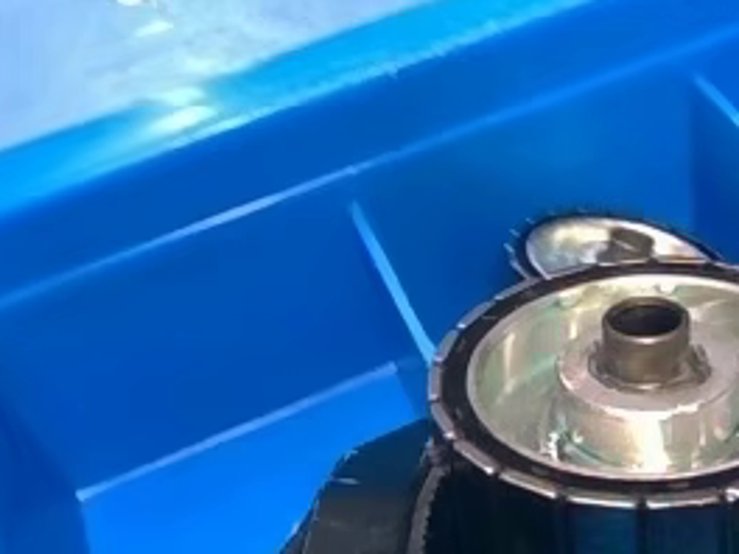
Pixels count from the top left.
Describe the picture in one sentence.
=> A close view of a blue plastic bin with ribbed walls, with round parts at the lower right that have shiny metal ends and dark ridged rims.
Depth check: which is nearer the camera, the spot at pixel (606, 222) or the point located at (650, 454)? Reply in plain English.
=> The point located at (650, 454).
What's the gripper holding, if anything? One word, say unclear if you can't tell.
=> Unclear
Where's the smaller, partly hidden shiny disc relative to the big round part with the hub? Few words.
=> just behind it
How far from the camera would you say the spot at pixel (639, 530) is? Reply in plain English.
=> It's roughly 7.5 cm from the lens.
